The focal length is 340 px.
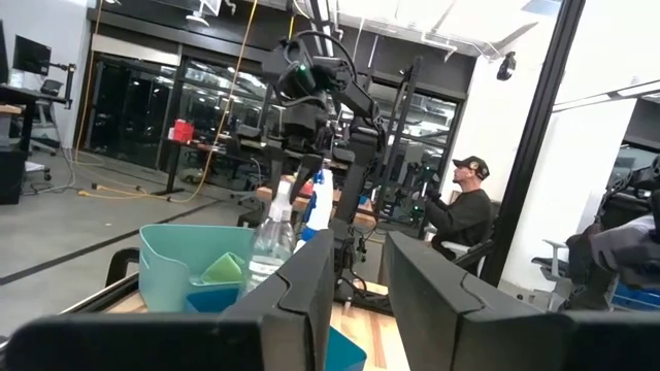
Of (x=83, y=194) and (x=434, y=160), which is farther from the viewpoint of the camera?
(x=434, y=160)

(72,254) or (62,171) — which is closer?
(72,254)

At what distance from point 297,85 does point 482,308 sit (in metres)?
0.489

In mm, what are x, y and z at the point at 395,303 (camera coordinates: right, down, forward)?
(17, 31, 91)

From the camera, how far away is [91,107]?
5.221 meters

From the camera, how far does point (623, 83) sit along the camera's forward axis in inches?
133.17

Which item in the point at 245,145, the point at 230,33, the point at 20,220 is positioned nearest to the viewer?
the point at 245,145

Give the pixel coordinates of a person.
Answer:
(469, 206)

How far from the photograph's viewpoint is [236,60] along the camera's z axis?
5.101 meters

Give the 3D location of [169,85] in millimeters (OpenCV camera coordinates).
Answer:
(-2526, -1615, 5164)

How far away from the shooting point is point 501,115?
4.697 meters

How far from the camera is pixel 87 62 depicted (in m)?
5.046

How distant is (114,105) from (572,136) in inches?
256.57

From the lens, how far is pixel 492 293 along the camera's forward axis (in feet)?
0.213

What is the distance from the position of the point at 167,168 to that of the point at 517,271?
17.273 feet

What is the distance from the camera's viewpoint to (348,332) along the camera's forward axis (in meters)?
0.684

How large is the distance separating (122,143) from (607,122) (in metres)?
6.709

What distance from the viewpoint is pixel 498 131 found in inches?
184.94
